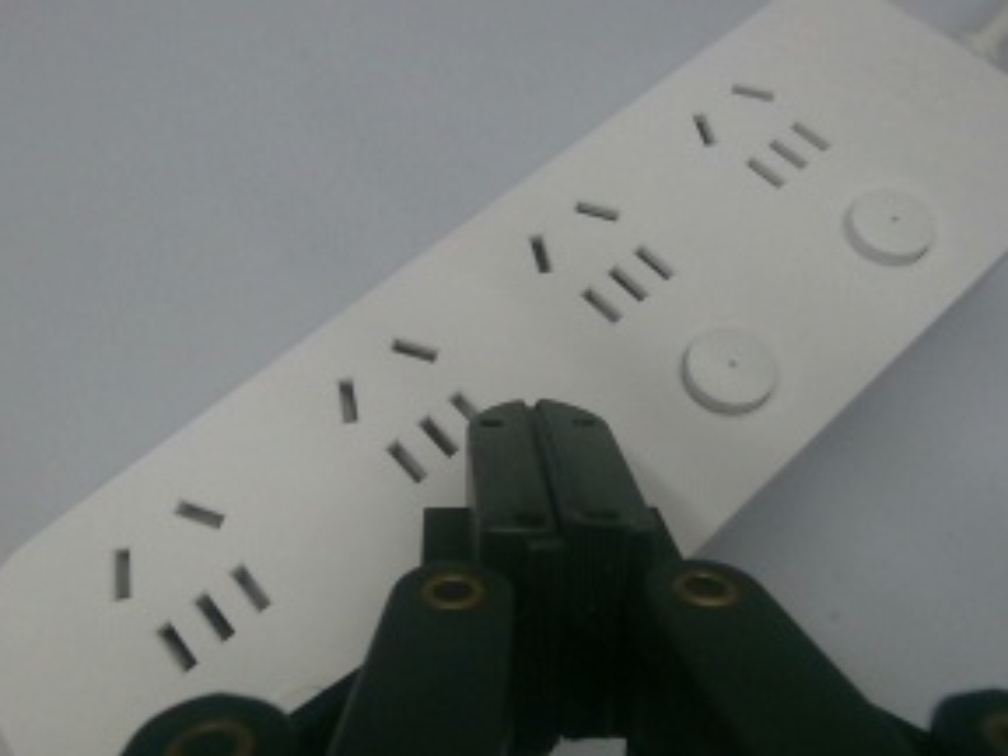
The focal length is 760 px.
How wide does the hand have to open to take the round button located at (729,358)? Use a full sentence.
Side to side, the width of the round button located at (729,358) is about 1.4 cm.
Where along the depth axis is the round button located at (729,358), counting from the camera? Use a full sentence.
The distance between the lens and the round button located at (729,358) is 12.1 cm.
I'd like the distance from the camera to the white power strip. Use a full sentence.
From the viewpoint of this photo, the white power strip is 12.9 cm away.
